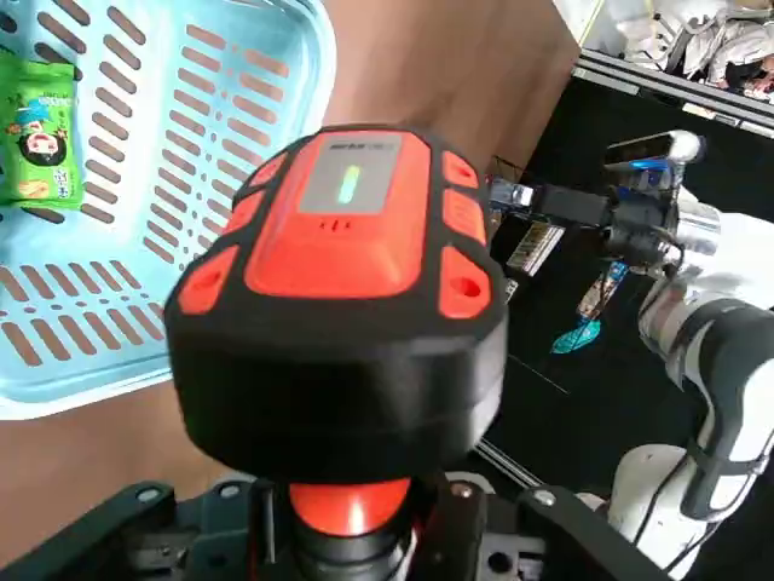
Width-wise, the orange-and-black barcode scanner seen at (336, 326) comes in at 5.7 centimeters.
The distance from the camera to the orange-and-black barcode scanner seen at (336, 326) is 7.2 centimeters.
